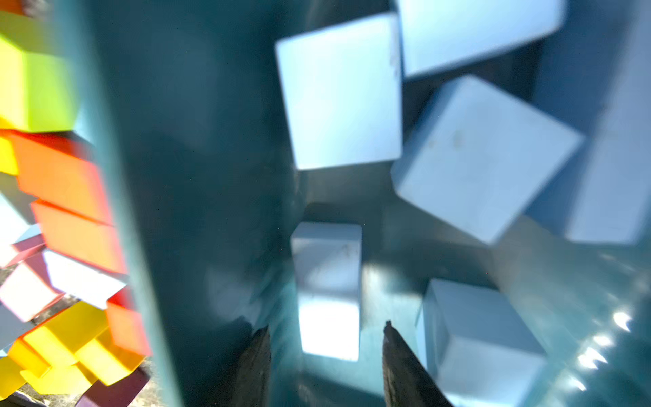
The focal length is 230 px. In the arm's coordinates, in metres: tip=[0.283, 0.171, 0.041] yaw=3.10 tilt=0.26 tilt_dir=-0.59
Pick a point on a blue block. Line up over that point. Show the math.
Blue block: pixel (329, 288)
Spot straight below the gripper: (327, 323)
Gap right in the picture ≈ 0.001 m
Gap up in the picture ≈ 0.018 m
Picture right, in the arm's axes = (cos(yaw), sin(yaw)) = (cos(3.10), sin(3.10)) = (-0.999, 0.042)
Picture up, in the arm's axes = (-sin(yaw), cos(yaw)) = (-0.042, -0.999)
Move = gap right × picture right + gap up × picture up = 0.001 × (-0.999, 0.042) + 0.018 × (-0.042, -0.999) = (-0.002, -0.018) m
Goal = tip + move = (0.283, 0.171) + (-0.002, -0.018) = (0.281, 0.153) m
Distance to move = √((-0.002)² + (-0.018)²) = 0.018 m
Lined up before moving (within 0.02 m)? 0.018 < 0.02, so yes
